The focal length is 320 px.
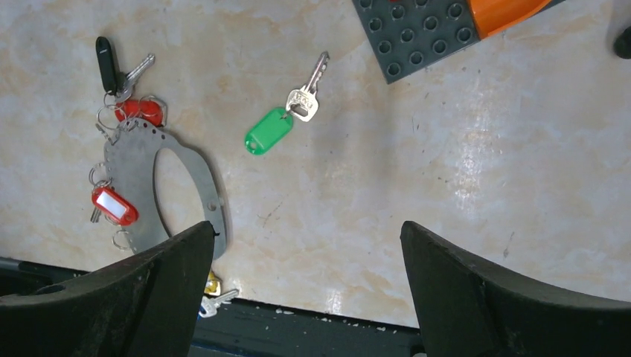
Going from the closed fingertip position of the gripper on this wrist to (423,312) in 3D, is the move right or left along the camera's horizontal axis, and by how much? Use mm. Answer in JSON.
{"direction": "right", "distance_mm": 43}

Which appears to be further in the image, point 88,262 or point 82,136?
point 88,262

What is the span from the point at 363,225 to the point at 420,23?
0.516ft

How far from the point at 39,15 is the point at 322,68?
26.1cm

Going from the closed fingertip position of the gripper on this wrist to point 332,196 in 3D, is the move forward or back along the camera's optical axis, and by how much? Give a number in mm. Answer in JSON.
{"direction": "forward", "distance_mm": 122}

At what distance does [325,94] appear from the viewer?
248 mm

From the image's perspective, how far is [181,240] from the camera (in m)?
0.110

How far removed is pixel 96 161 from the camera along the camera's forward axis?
0.315 metres

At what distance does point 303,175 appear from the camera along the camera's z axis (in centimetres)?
27.1

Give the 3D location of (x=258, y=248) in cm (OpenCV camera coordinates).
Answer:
(-5.4, 6.3, 30.2)

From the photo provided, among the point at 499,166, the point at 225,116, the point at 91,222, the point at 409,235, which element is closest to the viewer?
the point at 409,235

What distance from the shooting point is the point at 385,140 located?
24.8 cm

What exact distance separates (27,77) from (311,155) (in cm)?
28.5

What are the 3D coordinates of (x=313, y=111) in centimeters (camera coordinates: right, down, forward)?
(-0.2, -5.4, 25.2)

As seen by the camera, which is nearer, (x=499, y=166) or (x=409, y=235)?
(x=409, y=235)

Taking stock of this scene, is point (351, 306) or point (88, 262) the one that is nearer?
point (351, 306)

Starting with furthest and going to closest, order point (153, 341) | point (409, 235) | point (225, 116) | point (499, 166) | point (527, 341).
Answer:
point (225, 116)
point (499, 166)
point (409, 235)
point (153, 341)
point (527, 341)

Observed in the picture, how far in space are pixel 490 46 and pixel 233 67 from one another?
0.620 feet

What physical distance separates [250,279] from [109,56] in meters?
0.235

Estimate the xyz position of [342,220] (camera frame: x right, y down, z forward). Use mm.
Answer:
(23, 34, 275)

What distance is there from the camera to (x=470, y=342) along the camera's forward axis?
83 millimetres

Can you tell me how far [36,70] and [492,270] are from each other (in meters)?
0.397

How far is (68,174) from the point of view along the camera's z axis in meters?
0.328

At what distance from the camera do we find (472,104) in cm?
22.7

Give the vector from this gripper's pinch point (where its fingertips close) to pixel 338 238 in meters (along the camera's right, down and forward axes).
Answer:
(0.024, 0.030, 0.132)

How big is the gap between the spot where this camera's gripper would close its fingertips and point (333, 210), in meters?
0.127

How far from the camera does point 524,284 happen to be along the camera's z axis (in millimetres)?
76
